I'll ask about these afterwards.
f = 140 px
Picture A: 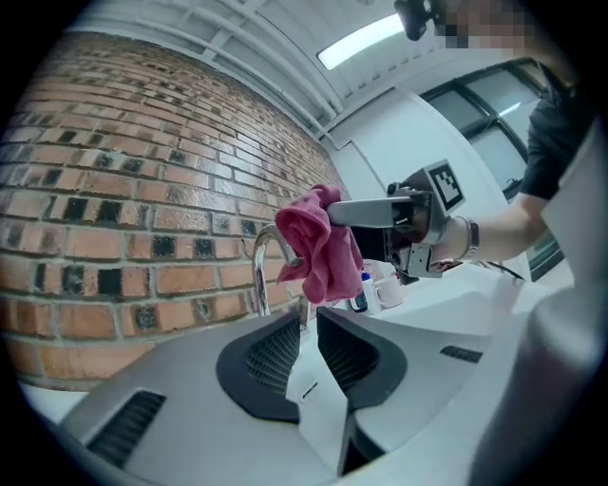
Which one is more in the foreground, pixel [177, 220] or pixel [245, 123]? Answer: pixel [177, 220]
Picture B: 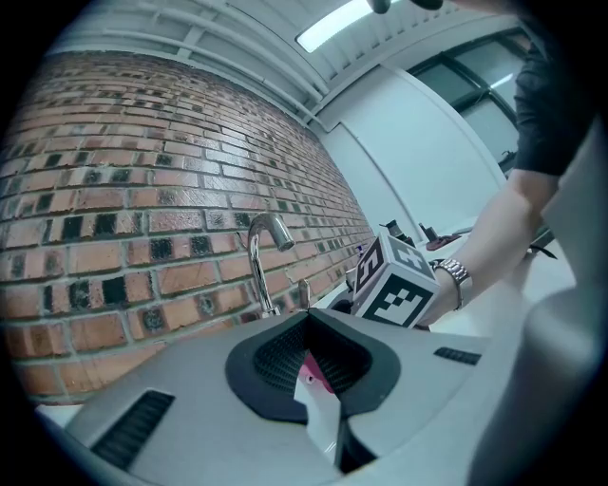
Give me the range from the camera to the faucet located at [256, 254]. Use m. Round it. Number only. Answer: 0.26
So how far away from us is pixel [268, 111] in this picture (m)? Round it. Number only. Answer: 0.86
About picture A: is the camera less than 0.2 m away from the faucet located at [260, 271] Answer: no
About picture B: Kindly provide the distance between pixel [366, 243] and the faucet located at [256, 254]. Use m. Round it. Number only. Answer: 0.99
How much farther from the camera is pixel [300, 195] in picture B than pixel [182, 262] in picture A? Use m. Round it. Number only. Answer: 0.42
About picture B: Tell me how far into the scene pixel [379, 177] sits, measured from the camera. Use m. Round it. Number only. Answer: 1.26
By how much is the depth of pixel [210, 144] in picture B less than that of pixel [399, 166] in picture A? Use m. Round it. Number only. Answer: 0.84
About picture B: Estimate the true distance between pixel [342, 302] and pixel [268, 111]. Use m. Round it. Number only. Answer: 1.32
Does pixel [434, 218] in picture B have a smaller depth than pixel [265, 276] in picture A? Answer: no
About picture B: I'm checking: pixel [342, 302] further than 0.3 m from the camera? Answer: no
